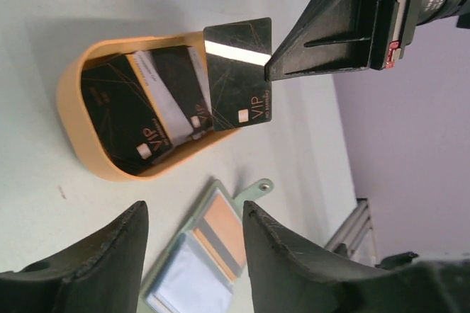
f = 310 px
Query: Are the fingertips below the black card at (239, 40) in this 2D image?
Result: yes
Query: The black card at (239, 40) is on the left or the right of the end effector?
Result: right
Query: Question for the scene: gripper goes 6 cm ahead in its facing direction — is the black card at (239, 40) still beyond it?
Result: yes
